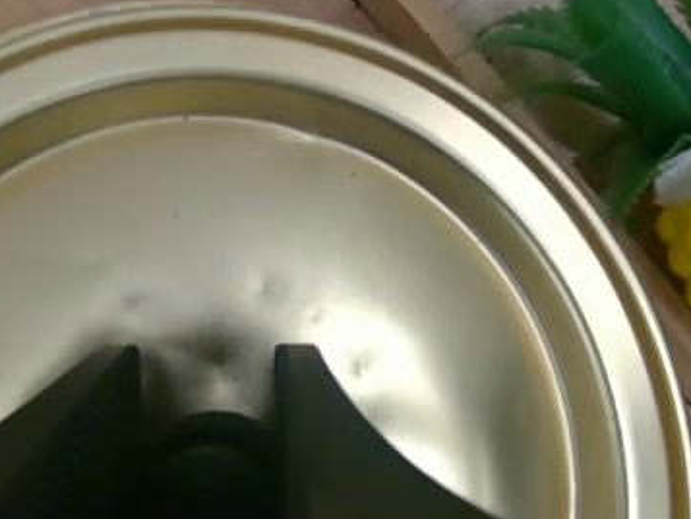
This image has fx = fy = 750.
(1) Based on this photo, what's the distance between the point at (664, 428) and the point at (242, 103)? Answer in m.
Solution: Roughly 0.098m.
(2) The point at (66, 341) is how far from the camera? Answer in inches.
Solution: About 5.4in from the camera.
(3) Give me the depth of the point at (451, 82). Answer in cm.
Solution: Roughly 14.1cm.
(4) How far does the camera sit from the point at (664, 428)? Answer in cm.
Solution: Around 14.5cm.
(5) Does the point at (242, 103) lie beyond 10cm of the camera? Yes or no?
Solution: Yes.
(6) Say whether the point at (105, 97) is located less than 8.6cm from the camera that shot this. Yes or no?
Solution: No.
